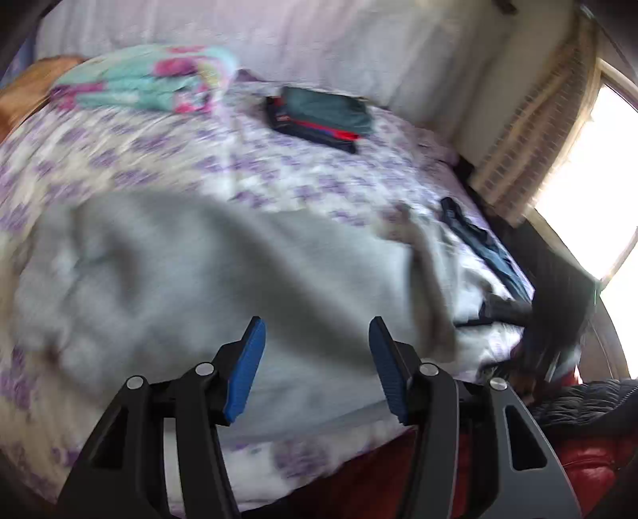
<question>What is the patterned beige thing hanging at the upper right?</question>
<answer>It is a curtain.</answer>
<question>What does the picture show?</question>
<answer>A two-fingered gripper faces a bed with a floral sheet, a spread-out grey garment and some folded fabric items, with a bright window to the right.</answer>
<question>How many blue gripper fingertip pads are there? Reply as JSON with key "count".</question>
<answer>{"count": 2}</answer>
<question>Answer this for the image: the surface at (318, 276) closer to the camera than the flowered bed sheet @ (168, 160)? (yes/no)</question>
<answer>yes</answer>
